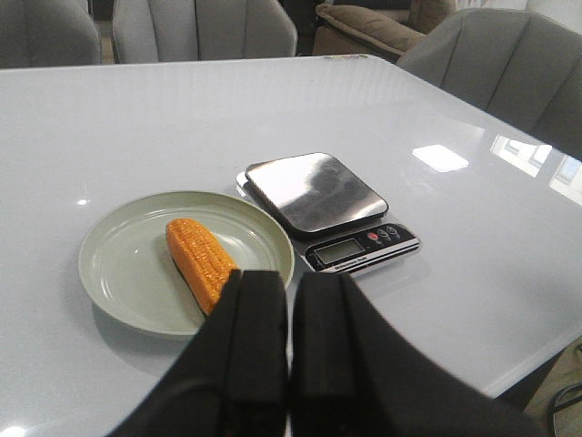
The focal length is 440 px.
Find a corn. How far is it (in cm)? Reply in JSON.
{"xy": [205, 264], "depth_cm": 39.5}
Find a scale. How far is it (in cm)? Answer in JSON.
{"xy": [340, 227], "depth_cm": 48.9}
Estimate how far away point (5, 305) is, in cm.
38.1
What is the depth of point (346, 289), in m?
0.103
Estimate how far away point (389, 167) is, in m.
0.685
